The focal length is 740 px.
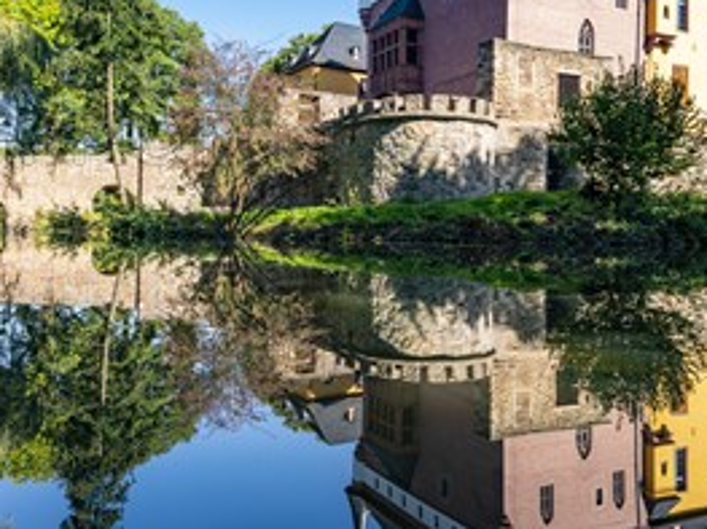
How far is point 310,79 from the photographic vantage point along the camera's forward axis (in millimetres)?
37482

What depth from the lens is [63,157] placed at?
31.2 metres

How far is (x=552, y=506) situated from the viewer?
3.30 metres

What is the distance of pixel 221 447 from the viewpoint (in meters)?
4.16

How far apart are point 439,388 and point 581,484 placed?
69.2 inches

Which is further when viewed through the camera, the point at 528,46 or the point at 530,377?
the point at 528,46

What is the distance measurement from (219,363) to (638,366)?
10.5 feet

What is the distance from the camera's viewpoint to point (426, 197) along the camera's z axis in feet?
82.8

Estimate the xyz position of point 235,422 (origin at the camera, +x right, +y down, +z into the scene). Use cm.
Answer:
(-74, 96, 460)

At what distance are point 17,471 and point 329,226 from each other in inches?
814

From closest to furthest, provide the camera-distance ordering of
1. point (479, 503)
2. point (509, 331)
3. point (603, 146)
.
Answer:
point (479, 503)
point (509, 331)
point (603, 146)

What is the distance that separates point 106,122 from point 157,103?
3.11m

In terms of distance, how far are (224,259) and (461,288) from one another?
7.66m

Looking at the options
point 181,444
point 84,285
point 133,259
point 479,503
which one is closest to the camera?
point 479,503

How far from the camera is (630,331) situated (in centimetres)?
729

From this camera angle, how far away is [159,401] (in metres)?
4.90

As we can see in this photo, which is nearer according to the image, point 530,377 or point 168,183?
point 530,377

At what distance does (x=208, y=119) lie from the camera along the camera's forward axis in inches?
999

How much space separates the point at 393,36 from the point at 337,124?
7016 millimetres

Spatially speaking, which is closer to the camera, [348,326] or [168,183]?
[348,326]

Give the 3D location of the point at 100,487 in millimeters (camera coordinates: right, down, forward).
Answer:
(-1181, 1027, 3434)

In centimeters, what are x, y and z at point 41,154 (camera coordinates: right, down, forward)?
(-1383, -490, 3146)

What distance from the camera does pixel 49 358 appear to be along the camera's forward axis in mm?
5943
